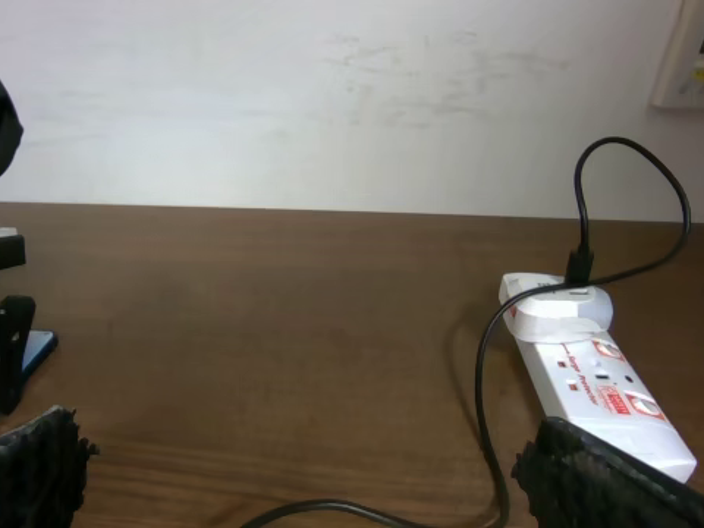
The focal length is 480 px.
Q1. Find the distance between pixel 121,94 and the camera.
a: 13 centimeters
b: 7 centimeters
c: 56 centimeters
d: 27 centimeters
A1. c

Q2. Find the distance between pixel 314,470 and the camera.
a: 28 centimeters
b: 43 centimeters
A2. a

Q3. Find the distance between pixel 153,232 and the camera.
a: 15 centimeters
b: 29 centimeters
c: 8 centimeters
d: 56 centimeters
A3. d

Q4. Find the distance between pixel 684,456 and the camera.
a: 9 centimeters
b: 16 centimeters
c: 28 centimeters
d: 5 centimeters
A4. c

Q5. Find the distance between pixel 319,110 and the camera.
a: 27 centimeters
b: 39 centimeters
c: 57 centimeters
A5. c

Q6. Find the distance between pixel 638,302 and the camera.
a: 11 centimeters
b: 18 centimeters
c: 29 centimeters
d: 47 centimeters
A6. d

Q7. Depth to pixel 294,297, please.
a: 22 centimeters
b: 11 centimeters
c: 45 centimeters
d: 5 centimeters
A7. c

